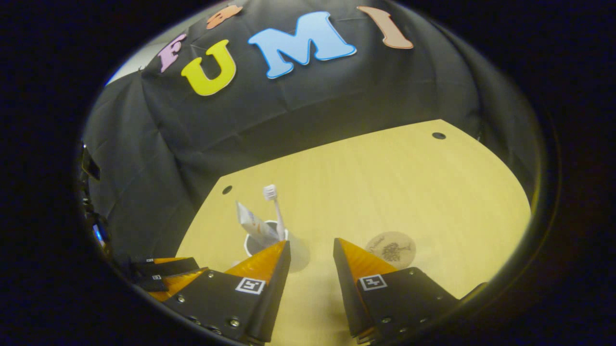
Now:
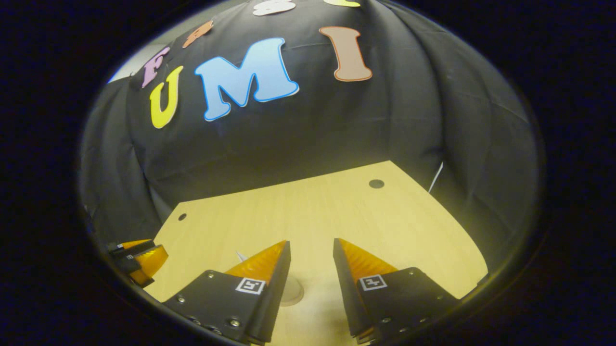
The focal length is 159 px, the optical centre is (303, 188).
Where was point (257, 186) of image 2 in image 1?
[319, 145]
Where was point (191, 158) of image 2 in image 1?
[240, 123]
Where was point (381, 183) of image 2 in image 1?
[442, 136]
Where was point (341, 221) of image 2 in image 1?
[425, 164]
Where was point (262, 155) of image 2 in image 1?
[325, 111]
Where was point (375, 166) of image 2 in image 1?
[429, 122]
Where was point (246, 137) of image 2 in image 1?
[307, 93]
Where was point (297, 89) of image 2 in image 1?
[355, 50]
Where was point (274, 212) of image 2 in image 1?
[352, 163]
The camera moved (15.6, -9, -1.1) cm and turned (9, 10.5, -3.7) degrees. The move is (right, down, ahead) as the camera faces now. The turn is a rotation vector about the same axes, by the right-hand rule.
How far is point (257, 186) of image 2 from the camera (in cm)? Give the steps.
In image 1: (319, 145)
Lens distortion: too large to triangulate
Depth ≈ 66.9 cm
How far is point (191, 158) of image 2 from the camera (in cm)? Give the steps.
In image 1: (240, 123)
Lens distortion: too large to triangulate
Depth ≈ 57.7 cm
